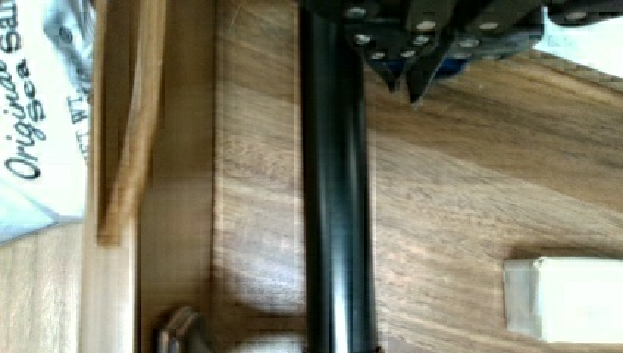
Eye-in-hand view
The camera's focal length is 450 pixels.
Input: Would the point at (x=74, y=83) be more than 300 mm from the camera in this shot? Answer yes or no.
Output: No.
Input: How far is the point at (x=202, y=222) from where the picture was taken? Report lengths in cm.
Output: Around 18.1 cm.
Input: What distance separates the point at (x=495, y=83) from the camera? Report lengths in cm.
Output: Around 21.6 cm.
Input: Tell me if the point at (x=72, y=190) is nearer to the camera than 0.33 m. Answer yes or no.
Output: Yes.
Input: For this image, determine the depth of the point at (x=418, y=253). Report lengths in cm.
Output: Around 20.1 cm.
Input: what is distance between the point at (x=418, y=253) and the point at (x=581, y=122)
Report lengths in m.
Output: Around 0.101 m.
